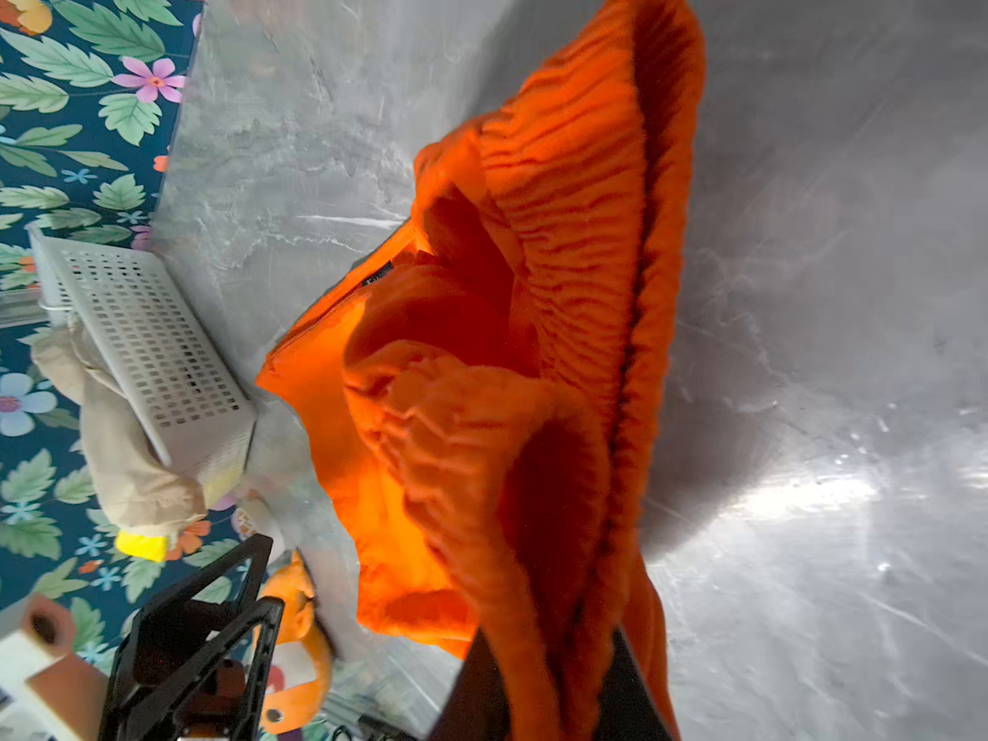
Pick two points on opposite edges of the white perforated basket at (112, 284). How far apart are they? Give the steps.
Real size ≈ 12.1 cm
Edges: (112, 373), (191, 312)
Size in the image = √((191 − 112)² + (373 − 312)²) = 100 px
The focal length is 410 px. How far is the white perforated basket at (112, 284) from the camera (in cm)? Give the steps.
Distance = focal length × real size ÷ size in the image = 410 × 12.1 ÷ 100 = 49.6 cm
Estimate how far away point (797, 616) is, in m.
0.203
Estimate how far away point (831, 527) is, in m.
0.183
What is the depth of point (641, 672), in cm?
6.7
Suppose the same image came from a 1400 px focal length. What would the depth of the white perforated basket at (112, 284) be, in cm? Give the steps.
Distance = focal length × real size ÷ size in the image = 1400 × 12.1 ÷ 100 = 169.4 cm
